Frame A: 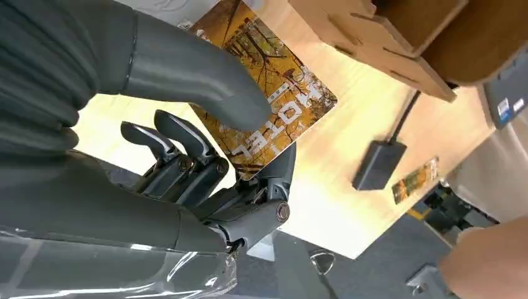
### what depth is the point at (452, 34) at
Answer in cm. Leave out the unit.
15.6

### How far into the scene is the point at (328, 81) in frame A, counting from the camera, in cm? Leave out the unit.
33.9

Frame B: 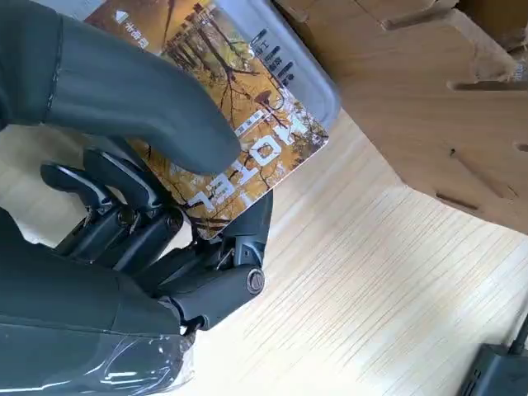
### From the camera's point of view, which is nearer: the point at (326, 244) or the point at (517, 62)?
point at (517, 62)

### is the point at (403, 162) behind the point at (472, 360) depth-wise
No.

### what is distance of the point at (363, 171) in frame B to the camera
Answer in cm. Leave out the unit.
26.4

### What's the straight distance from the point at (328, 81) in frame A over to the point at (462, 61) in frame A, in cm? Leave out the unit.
19.8

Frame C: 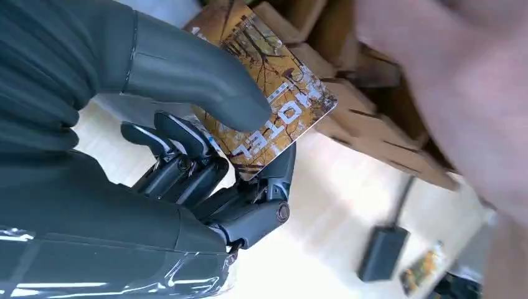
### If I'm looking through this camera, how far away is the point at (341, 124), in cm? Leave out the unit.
22.2

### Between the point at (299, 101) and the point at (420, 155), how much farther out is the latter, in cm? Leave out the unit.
2.6

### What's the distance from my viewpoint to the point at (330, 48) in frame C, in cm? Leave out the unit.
15.5

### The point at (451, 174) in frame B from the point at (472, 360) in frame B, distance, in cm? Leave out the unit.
26.1

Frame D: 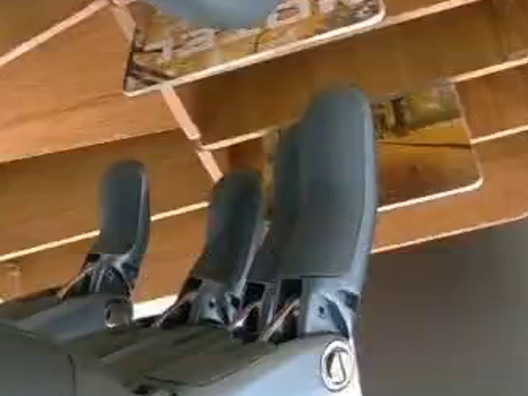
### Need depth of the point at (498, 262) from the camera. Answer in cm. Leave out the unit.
25.9

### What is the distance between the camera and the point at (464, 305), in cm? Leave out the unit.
25.4

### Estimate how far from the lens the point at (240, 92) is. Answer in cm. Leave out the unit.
19.7

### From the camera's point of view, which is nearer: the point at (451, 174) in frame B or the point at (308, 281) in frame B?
point at (451, 174) in frame B

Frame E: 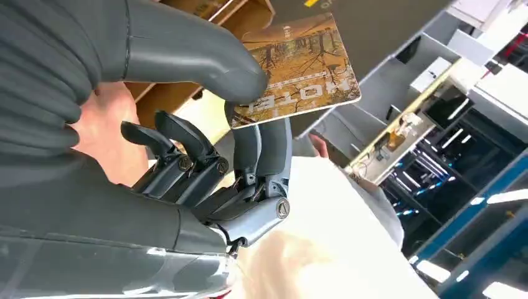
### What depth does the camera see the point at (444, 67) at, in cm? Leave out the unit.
241.6

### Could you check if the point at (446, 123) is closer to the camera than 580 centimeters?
Yes.

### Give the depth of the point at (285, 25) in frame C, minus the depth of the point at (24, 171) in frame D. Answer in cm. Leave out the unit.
-9.2

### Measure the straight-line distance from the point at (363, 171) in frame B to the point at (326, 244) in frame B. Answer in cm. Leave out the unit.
5.9

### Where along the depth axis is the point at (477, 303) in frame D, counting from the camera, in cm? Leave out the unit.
25.3

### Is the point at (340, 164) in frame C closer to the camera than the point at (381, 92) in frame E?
Yes.

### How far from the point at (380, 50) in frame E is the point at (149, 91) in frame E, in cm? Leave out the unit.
24.7

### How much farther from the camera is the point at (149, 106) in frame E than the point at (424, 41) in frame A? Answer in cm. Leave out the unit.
15.3

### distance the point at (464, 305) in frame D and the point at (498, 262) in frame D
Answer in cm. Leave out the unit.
2.2

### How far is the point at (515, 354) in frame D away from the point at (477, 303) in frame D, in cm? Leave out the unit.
2.3

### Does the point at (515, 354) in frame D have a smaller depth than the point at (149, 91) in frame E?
Yes.

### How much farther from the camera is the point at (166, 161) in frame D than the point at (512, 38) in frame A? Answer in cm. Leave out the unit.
9.2

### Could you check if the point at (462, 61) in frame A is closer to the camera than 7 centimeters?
No.

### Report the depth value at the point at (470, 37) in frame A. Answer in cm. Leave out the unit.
14.8

